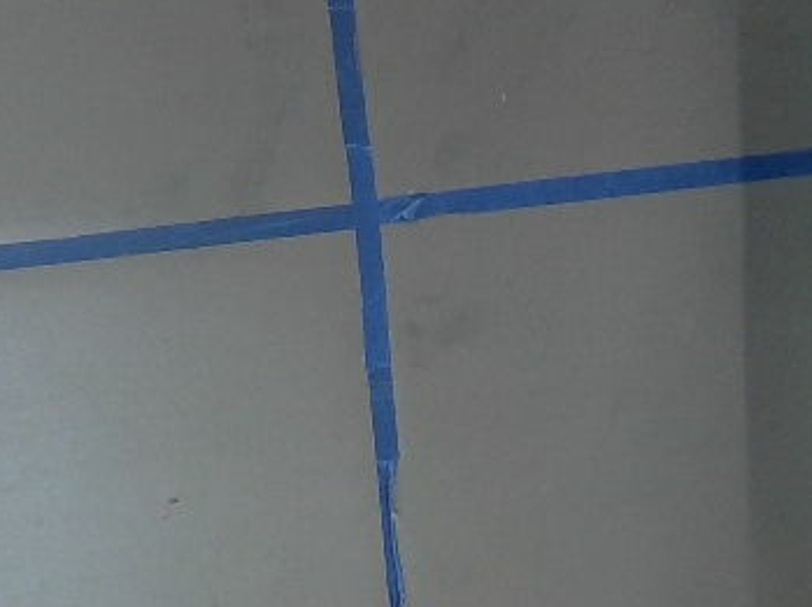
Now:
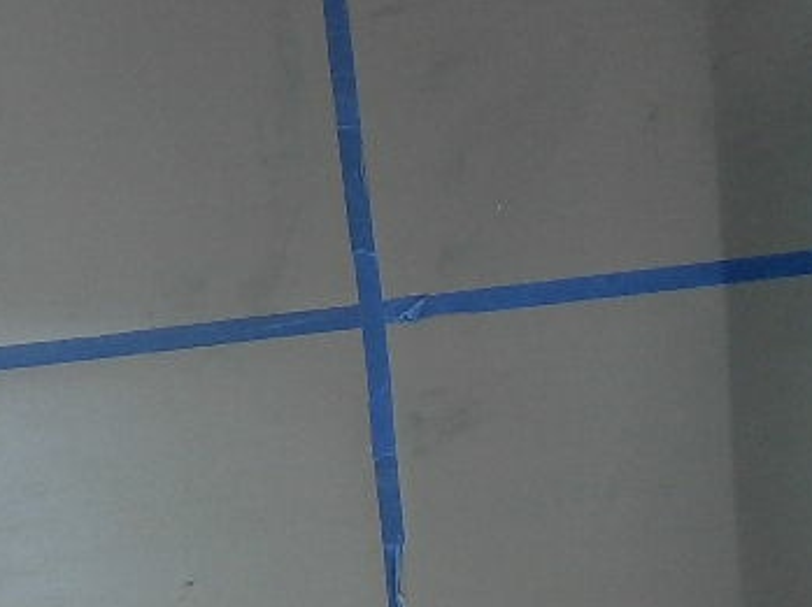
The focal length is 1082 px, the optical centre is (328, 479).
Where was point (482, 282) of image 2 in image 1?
[484, 180]
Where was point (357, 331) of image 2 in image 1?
[349, 232]
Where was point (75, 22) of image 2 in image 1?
out of view
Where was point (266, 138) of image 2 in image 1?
[251, 20]
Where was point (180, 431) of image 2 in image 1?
[162, 340]
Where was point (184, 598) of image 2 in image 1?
[169, 516]
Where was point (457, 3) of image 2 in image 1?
out of view
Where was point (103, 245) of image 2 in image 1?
[77, 138]
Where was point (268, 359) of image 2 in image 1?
[255, 262]
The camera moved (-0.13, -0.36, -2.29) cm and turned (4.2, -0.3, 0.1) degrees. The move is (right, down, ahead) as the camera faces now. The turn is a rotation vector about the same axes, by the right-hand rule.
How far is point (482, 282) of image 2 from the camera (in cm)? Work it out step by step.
In image 1: (484, 180)
Lens distortion: small
Without the rotation = (484, 180) rotated by (-4.2, 0.3, -0.1) degrees = (487, 263)
Parallax in y = 263 - 282 = -19 px
Pixels from centre = 263 - 479 = -216 px
Depth = (focal length * move down - pixels from centre * move ahead) / parallax = (1082 * (-0.36) - (-216) * (-2.29)) / (-19) = (-389.52 - 494.64) / (-19) = -884.16 / (-19) = 46.5 cm
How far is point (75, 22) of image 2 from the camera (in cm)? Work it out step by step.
In image 1: out of view, so can't triangulate
Depth by eye ≈ 44.0 cm
